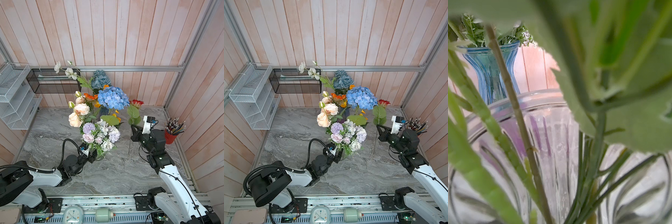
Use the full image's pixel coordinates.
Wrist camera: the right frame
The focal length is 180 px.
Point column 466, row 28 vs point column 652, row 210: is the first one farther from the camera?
yes
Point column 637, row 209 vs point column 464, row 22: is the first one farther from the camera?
no
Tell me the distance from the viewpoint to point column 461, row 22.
approximately 26.1 centimetres
